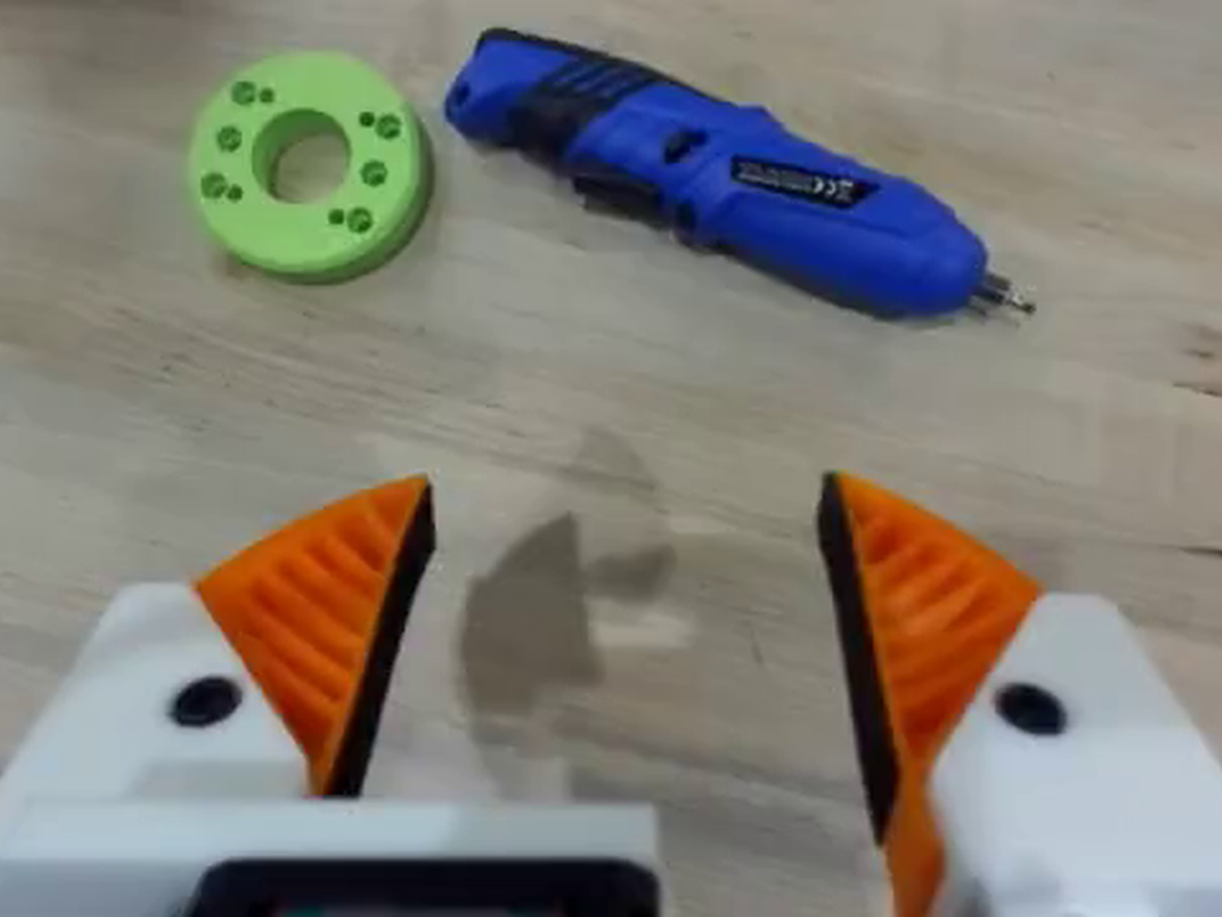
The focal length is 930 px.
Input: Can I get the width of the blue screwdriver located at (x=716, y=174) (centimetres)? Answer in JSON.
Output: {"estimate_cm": 5.1}
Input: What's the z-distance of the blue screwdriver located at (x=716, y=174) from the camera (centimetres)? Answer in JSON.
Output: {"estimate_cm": 32.6}
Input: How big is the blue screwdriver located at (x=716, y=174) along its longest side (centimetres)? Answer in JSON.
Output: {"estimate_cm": 22.2}
